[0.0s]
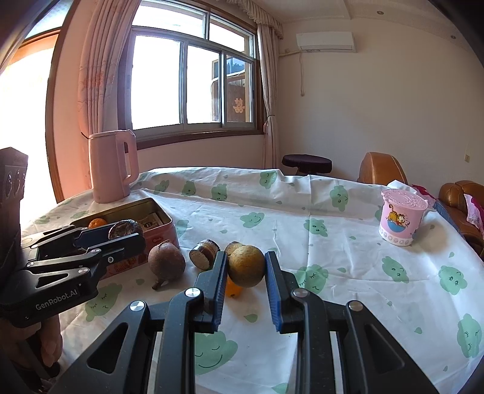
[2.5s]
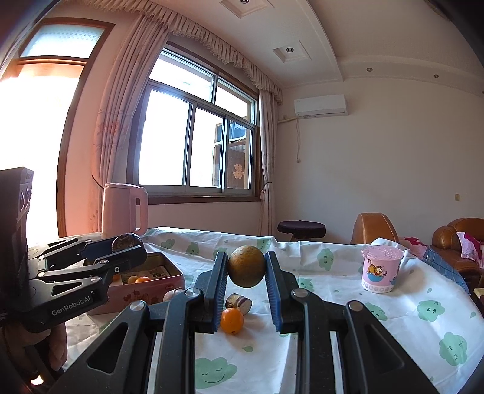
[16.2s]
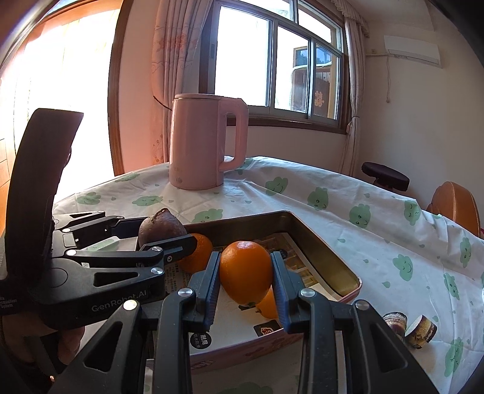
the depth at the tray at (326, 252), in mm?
187 millimeters.
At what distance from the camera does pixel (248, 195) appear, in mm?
384 millimeters.
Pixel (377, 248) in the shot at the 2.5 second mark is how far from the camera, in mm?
346 millimeters.
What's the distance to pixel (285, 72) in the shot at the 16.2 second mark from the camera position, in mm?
1294 millimeters.
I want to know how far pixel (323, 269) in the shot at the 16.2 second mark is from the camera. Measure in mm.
196 millimeters.
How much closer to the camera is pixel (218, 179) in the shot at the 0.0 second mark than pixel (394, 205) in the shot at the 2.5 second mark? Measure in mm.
1337 millimeters.
